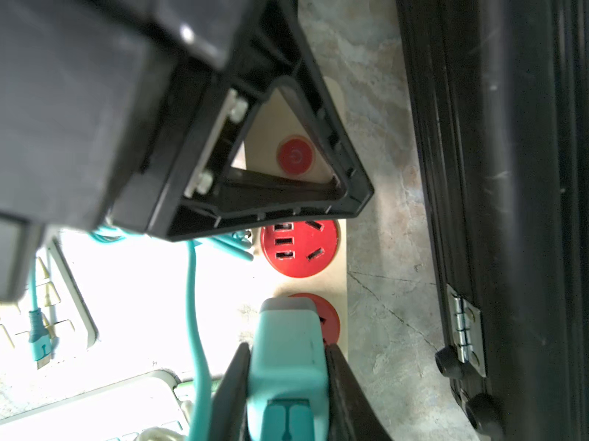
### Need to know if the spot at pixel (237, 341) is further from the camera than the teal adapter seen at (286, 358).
yes

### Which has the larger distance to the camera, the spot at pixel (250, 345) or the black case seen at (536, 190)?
Looks like the spot at pixel (250, 345).

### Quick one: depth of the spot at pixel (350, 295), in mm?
Looks like 157 millimeters.

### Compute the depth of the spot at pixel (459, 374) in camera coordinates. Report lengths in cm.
It's 13.0 centimeters away.

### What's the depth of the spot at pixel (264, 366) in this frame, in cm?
About 7.5 centimeters.

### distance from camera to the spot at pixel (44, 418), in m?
Depth: 0.175 meters.

